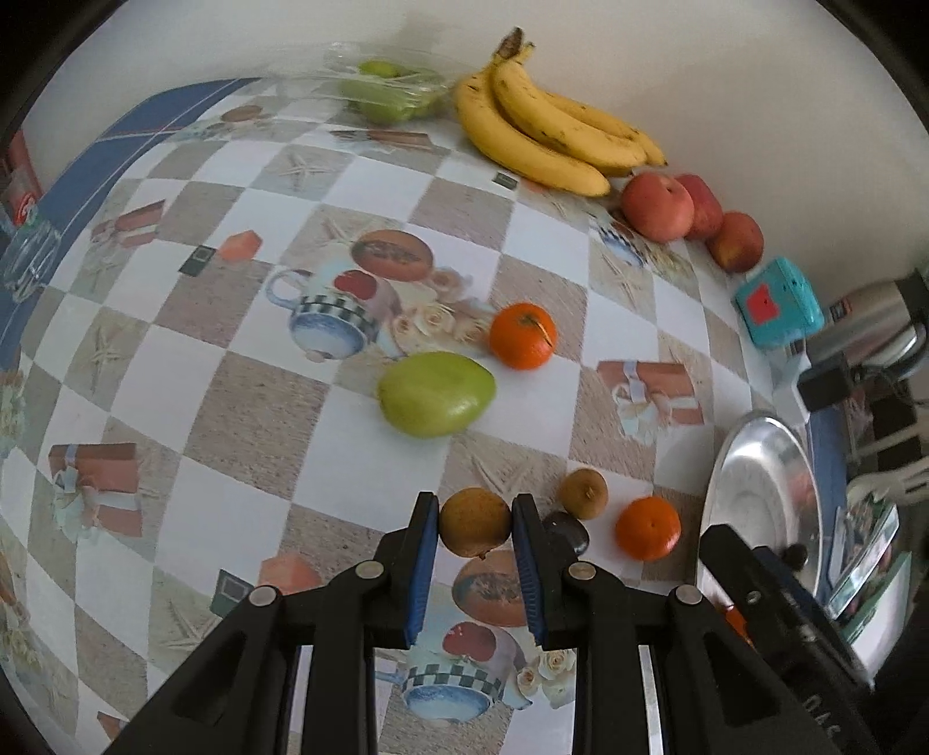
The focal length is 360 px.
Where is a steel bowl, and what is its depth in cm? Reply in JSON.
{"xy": [762, 483], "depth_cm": 23.9}
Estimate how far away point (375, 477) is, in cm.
16.4
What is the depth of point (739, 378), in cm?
26.8
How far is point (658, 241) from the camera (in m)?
0.285
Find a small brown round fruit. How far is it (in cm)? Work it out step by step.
Pixel: (475, 520)
Opposite edges: (454, 493), (492, 549)
Apparent size = sqrt((492 - 454)**2 + (549 - 493)**2) = 68 px
Actual size ~ 2.3 cm
Depth = focal length * actual size / apparent size = 360 * 2.3 / 68 = 12.2 cm
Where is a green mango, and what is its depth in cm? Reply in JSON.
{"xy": [430, 394], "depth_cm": 14.9}
